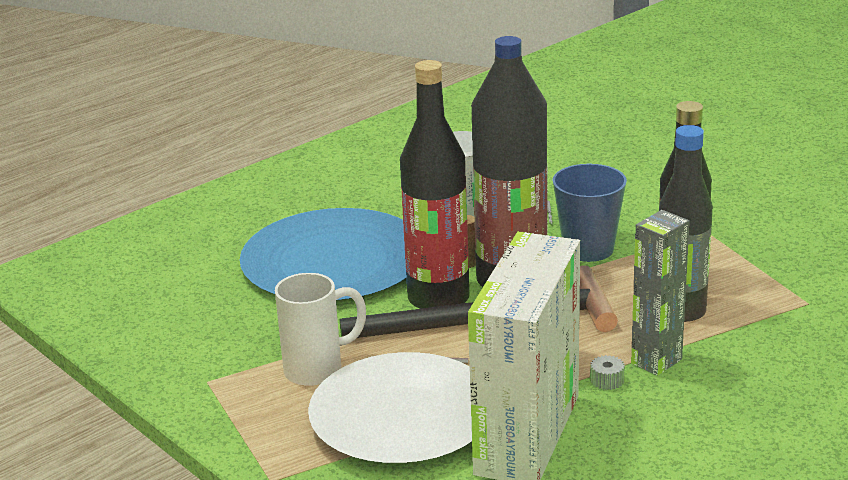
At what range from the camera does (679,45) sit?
7.977 ft

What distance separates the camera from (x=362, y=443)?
149.8cm

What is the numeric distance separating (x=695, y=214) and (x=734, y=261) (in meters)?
0.21

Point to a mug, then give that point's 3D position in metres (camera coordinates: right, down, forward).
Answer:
[312,326], at (-0.121, 0.094, 1.567)

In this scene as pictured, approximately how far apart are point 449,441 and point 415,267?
28.7 centimetres

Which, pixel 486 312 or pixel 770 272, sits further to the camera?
pixel 770 272

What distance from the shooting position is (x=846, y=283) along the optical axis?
1.75 meters

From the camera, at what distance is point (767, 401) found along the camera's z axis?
1543mm

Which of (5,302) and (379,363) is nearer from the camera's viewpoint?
(379,363)

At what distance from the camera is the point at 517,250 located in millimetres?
1455

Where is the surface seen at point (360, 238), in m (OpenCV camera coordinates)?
(-0.083, -0.002, 1.887)

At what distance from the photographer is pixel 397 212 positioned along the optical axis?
195.4 centimetres

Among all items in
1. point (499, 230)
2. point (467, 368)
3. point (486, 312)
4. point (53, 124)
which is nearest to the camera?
point (486, 312)

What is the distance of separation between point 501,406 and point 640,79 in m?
1.04

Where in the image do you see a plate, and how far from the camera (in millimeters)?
[329, 249], 1865 millimeters

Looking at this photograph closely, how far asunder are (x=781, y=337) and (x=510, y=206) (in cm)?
34.5

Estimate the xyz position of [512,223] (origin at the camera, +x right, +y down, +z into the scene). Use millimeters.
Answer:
(104, -19, 1705)

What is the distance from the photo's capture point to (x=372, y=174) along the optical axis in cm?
205.7

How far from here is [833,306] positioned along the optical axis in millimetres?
1701
